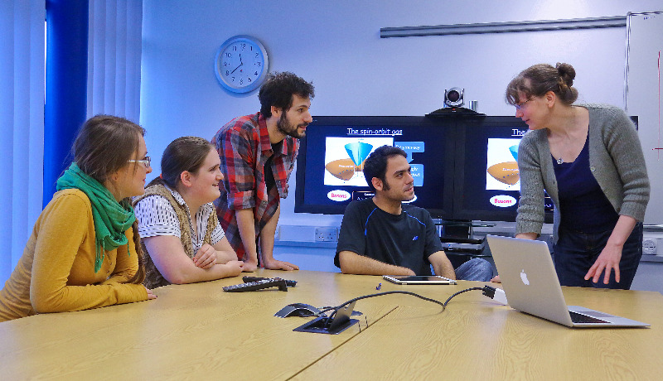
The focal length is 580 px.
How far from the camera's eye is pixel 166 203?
75.4 inches

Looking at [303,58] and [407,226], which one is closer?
[407,226]

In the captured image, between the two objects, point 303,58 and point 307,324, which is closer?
point 307,324

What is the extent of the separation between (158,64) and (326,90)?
1.25 m

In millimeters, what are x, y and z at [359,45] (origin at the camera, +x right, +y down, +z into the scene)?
(181, -942, 3787)

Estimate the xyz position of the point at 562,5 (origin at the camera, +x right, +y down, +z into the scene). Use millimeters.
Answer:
(1379, -1107, 3475)

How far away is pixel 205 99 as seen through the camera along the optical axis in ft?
13.3

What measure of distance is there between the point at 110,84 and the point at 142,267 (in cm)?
237

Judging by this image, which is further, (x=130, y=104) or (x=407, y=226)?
(x=130, y=104)

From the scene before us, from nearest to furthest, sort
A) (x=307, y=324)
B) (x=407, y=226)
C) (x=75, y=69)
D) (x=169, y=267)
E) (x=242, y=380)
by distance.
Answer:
(x=242, y=380) < (x=307, y=324) < (x=169, y=267) < (x=407, y=226) < (x=75, y=69)

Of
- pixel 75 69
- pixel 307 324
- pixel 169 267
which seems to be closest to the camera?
pixel 307 324

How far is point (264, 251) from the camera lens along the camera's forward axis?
2.52 metres

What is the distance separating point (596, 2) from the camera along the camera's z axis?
11.3ft

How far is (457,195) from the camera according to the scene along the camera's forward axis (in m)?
3.36

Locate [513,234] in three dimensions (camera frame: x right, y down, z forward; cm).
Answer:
(108, 26, 344)

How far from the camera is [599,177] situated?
2031 millimetres

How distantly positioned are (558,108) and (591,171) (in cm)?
25

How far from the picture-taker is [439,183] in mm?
3391

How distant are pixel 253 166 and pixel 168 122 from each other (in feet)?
6.17

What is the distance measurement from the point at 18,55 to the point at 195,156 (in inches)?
65.5

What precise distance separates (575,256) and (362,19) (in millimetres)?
2243

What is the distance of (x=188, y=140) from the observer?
2096 millimetres

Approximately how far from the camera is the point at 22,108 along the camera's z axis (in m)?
3.07
